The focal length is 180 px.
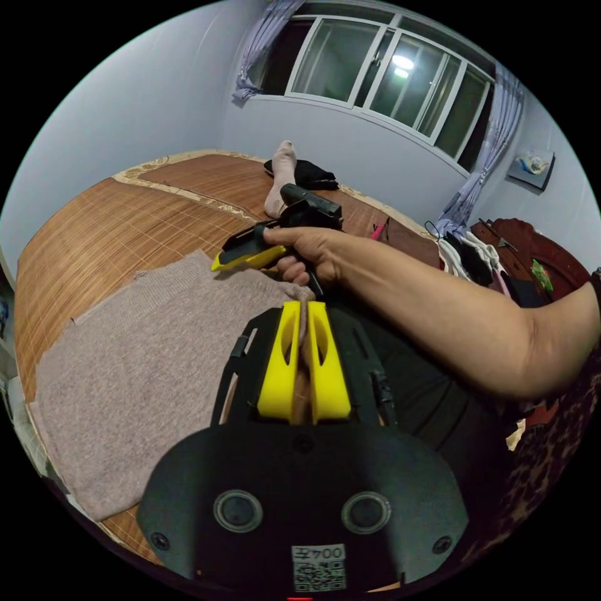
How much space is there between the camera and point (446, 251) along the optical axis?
1.933 feet

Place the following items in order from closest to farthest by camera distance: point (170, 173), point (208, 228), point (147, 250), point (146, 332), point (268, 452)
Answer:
1. point (268, 452)
2. point (146, 332)
3. point (147, 250)
4. point (208, 228)
5. point (170, 173)

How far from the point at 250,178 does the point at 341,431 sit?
3.363 ft

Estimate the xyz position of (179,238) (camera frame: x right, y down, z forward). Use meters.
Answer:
(-0.325, -0.177, 0.381)

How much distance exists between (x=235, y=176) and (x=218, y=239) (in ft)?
1.93

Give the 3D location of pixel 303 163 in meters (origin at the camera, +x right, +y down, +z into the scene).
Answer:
(0.007, -0.869, 0.875)

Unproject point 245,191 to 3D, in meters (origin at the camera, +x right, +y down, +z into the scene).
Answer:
(-0.239, -0.477, 0.627)

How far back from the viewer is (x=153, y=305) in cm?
26.0

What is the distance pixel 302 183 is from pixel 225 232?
54.8cm

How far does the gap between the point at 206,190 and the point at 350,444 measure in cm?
85.0

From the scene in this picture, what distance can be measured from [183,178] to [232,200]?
40.7 centimetres

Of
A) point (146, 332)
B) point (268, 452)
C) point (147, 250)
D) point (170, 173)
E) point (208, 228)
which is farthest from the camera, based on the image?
point (170, 173)

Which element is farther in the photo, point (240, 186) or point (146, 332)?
point (240, 186)

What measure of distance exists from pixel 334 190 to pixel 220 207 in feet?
2.47

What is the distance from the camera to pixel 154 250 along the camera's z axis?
0.34 meters

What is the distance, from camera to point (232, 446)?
0.04 meters

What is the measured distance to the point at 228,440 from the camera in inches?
1.78

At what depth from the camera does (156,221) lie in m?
0.40

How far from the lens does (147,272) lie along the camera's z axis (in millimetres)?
292

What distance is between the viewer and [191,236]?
0.40 m

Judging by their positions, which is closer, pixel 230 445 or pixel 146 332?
pixel 230 445

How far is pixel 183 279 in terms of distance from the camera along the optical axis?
0.32 m
